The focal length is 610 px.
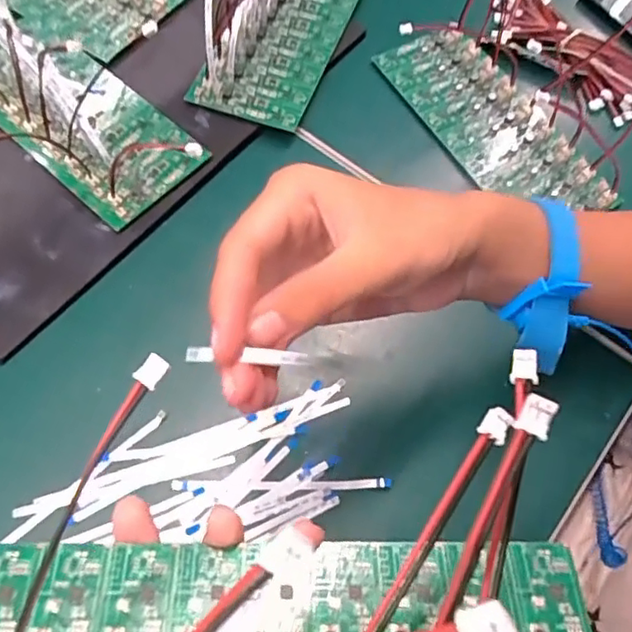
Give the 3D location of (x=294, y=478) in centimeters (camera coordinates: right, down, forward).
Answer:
(-1.2, 9.1, 34.0)

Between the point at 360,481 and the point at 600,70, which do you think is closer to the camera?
the point at 360,481

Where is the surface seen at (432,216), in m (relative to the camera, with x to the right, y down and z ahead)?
(0.045, -0.038, 0.238)

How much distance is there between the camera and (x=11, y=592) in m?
0.190

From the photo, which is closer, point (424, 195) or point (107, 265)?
point (424, 195)

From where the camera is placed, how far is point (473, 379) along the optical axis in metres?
0.376

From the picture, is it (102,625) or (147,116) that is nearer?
(102,625)

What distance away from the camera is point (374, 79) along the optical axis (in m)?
0.472

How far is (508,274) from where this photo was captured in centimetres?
27.1

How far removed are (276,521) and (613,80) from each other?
402mm

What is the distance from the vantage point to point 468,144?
17.48 inches

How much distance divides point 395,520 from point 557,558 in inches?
5.26

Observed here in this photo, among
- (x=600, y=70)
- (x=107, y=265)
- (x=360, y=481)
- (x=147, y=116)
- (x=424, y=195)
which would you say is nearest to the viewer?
(x=424, y=195)

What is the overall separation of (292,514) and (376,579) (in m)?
0.138

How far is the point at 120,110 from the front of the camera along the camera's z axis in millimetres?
424

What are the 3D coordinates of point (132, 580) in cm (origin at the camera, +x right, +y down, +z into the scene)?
(-5.9, 8.6, 19.5)

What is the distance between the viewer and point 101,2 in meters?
0.472

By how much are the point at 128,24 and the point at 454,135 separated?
257mm

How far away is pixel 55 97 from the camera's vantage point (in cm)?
37.9

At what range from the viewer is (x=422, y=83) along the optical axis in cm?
46.4

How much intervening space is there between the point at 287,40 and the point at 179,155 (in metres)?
0.134

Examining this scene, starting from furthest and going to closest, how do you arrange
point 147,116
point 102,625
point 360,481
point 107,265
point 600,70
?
point 600,70
point 147,116
point 107,265
point 360,481
point 102,625

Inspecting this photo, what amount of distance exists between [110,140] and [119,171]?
0.110ft
